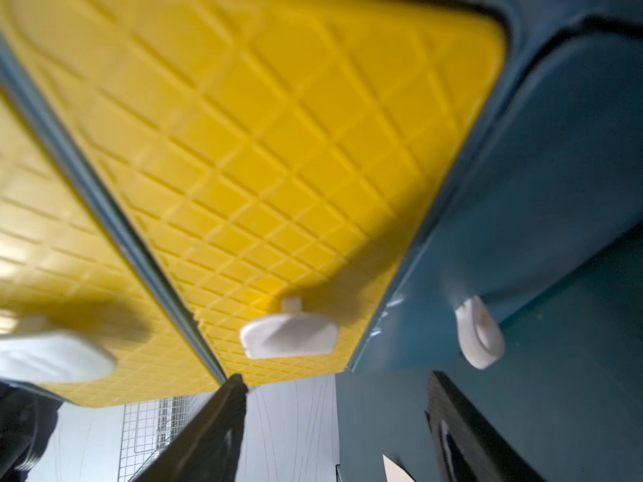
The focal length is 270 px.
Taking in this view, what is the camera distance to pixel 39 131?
0.048 meters

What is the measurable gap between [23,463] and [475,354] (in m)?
0.340

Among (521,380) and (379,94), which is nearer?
(379,94)

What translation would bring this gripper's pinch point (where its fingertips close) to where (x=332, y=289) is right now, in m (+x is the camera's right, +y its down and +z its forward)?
(0.002, -0.032, 0.007)

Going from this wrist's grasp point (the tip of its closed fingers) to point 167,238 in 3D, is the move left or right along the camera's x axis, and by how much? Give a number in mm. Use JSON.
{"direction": "left", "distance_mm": 43}

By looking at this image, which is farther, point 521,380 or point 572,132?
point 521,380

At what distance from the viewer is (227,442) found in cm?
8.3

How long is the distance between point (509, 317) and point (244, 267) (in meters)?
0.139

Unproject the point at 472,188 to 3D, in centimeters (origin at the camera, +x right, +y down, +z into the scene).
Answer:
(4.0, -1.3, 7.0)

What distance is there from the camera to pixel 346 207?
0.069m

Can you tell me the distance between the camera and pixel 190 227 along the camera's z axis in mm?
70

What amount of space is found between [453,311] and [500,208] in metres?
0.065

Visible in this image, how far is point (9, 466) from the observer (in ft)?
0.685

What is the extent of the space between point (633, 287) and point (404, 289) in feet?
0.251

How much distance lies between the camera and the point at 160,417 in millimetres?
642

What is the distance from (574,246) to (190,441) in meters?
0.132

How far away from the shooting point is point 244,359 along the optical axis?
14.5cm

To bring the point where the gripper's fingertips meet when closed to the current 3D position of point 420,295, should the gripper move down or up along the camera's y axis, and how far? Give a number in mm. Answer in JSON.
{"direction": "up", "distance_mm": 28}

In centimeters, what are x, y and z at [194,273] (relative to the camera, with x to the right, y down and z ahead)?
(-4.0, 1.0, 8.6)

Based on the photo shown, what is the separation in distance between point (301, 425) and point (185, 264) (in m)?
0.759

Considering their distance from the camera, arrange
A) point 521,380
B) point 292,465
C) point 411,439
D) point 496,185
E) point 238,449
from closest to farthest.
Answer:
point 496,185 < point 238,449 < point 521,380 < point 411,439 < point 292,465

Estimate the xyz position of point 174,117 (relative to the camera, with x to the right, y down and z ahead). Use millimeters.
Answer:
(-26, -20, 48)

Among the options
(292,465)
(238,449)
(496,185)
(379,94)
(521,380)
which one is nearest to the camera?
(379,94)

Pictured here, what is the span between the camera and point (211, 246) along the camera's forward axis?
77 mm

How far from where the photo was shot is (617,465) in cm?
9.6

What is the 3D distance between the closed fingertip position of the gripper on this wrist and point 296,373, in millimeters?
89
